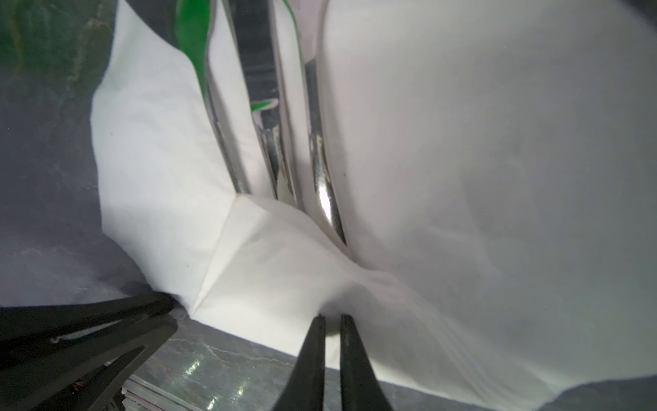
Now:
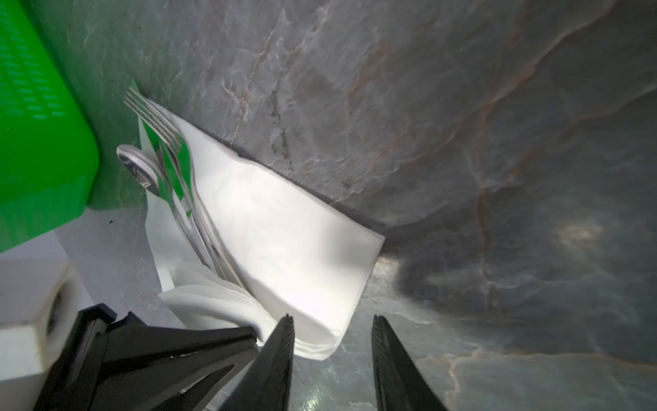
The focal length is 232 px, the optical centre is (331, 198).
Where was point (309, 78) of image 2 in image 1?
out of view
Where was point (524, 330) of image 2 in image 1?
out of view
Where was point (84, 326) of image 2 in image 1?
out of view
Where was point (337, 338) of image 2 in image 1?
[552, 390]
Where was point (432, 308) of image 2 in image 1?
out of view
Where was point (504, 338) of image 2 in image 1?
out of view
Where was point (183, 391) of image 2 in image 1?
out of view
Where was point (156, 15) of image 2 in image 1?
out of view
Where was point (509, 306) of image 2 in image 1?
out of view
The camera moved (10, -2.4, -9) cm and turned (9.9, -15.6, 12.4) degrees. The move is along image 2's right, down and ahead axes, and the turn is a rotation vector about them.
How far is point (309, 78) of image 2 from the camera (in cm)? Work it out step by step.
In image 1: out of view, so can't triangulate
Estimated depth ~ 9.6 cm
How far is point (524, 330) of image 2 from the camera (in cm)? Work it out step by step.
In image 1: out of view, so can't triangulate
Estimated depth ~ 8.3 cm
